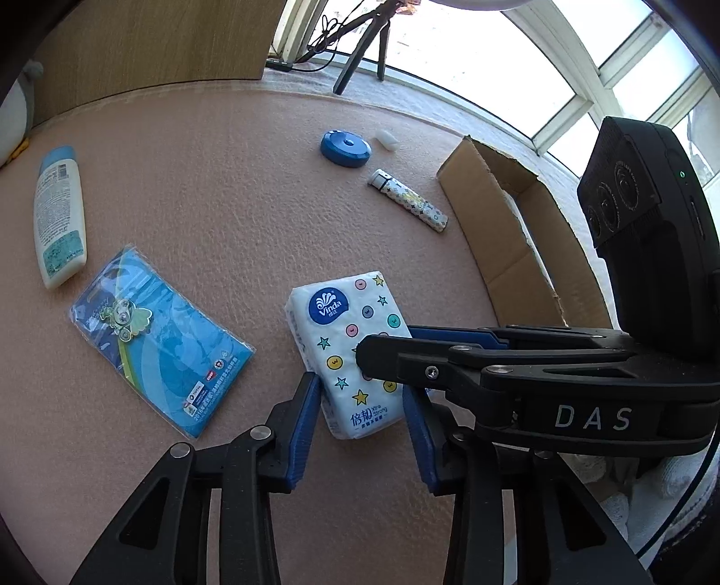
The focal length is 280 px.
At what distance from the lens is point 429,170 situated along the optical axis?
296 mm

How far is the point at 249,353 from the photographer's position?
0.134 meters

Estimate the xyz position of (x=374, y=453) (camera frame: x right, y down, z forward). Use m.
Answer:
(0.007, 0.083, 0.141)

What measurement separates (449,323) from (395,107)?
0.375 m

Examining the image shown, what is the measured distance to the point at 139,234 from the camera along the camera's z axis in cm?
13.4

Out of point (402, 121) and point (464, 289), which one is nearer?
point (464, 289)

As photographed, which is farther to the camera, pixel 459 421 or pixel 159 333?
pixel 459 421

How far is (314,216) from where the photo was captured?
196 mm

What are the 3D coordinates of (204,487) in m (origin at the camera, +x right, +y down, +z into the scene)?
(-0.048, 0.056, 0.062)

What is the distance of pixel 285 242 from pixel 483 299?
0.575 feet

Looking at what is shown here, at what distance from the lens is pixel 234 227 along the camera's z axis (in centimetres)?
16.5

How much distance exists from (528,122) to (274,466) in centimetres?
108.6

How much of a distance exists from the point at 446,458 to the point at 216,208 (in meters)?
0.194

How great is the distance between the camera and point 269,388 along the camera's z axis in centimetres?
13.6

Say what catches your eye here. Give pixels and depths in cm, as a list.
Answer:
- white Vinda tissue pack (356, 351): 12.2 cm
- open cardboard box (518, 234): 19.8 cm

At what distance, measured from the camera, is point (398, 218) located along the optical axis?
0.760 feet

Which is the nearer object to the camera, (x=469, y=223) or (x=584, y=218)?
(x=469, y=223)

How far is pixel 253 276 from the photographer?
0.158m
